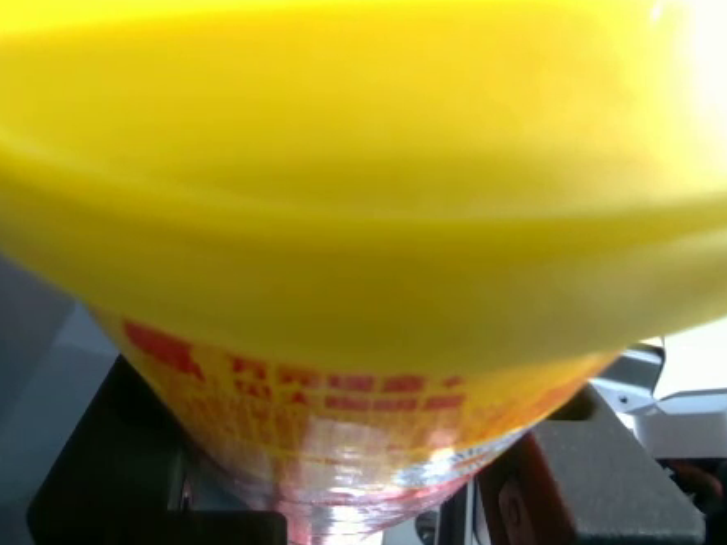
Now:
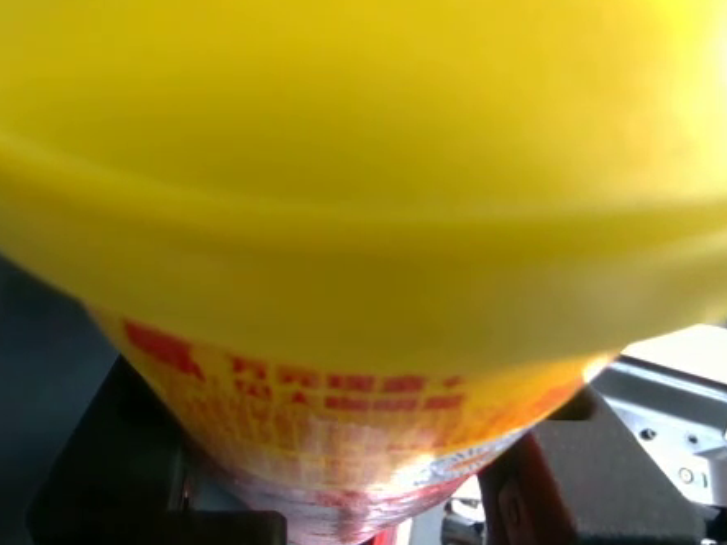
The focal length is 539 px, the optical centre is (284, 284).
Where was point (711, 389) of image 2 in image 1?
[642, 353]
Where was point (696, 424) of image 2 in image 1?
[629, 386]
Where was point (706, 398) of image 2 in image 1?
[638, 361]
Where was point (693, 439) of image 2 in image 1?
[623, 399]
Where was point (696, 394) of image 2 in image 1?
[630, 360]
